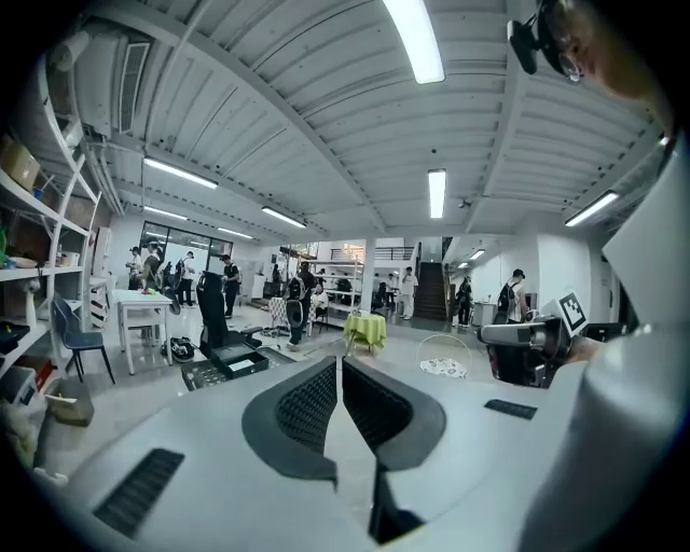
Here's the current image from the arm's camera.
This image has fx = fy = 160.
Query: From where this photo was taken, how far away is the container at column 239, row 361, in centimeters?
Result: 79.5 centimeters
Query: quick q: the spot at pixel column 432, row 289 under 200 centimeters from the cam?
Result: no
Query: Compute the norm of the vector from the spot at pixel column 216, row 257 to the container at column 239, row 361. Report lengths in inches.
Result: 222.2 inches
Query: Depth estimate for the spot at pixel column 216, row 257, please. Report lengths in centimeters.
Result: 486.6 centimeters
